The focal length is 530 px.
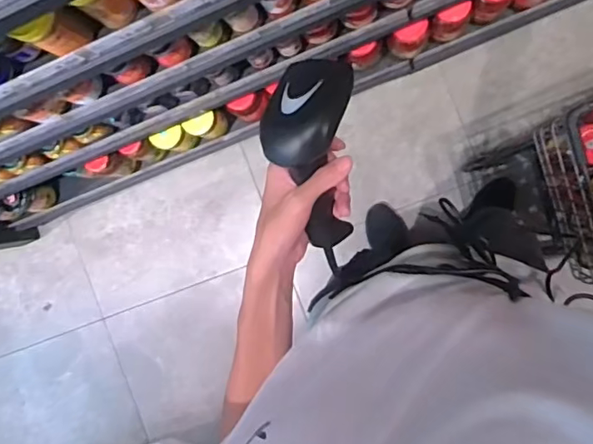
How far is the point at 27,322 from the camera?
166.8cm

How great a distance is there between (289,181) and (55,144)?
86.4cm

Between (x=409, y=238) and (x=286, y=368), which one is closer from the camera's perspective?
(x=286, y=368)

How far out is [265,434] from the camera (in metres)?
0.328

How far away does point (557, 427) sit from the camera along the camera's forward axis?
24.8 cm

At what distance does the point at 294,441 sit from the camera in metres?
0.304

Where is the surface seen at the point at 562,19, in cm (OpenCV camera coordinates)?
(74.1, -56.5, 147.0)

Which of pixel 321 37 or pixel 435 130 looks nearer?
pixel 321 37

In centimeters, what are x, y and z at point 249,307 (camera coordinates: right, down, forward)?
(-4.3, 7.7, 47.8)

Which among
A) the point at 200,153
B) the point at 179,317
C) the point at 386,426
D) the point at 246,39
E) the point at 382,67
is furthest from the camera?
the point at 179,317

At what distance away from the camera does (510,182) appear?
1.439 m

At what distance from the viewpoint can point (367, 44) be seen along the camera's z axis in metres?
1.204

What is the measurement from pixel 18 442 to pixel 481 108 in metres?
1.741

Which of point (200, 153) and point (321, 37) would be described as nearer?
point (321, 37)

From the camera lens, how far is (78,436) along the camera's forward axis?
162.4 cm

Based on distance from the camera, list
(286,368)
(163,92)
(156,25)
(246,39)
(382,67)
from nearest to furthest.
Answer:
1. (286,368)
2. (156,25)
3. (246,39)
4. (163,92)
5. (382,67)

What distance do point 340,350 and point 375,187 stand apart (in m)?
1.157

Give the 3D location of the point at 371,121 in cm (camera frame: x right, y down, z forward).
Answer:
(21.5, -28.7, 150.7)

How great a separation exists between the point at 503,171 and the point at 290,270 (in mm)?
1129

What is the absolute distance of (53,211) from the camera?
1.550m

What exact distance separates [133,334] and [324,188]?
52.82 inches

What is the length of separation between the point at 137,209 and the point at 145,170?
6.39 inches

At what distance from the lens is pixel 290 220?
0.448 m
